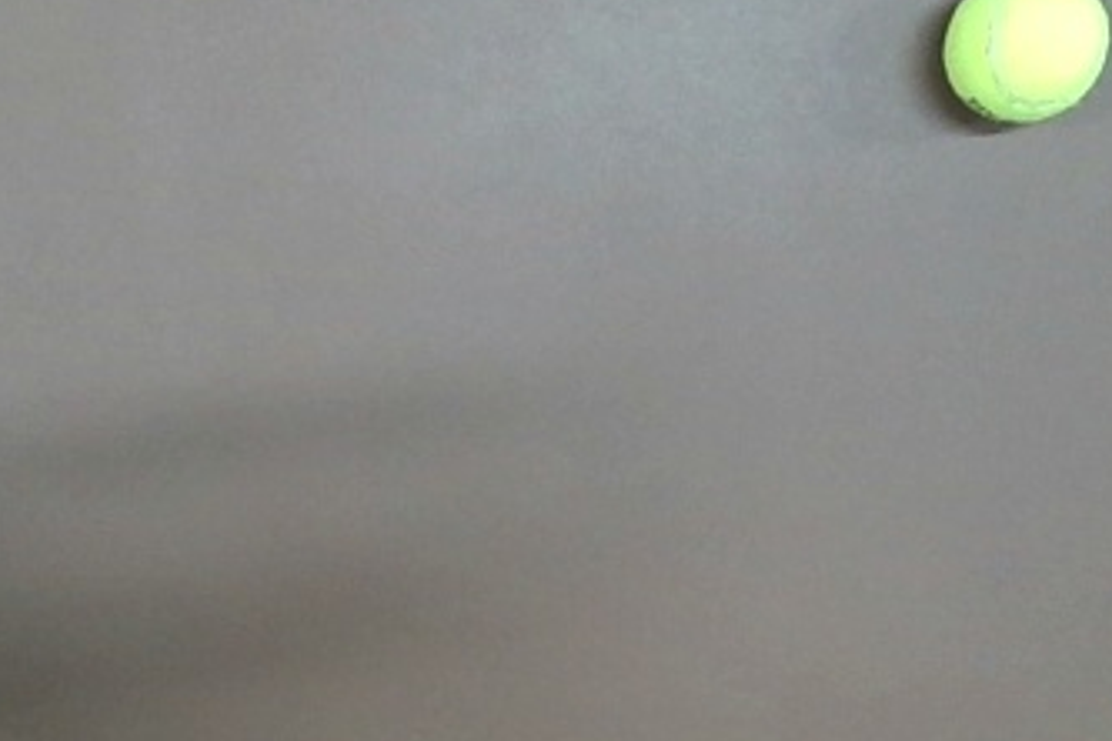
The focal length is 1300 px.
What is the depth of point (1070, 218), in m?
0.608
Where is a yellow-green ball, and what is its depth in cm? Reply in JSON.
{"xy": [1030, 31], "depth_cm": 53.9}
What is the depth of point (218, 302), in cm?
62.3
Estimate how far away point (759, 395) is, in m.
0.627
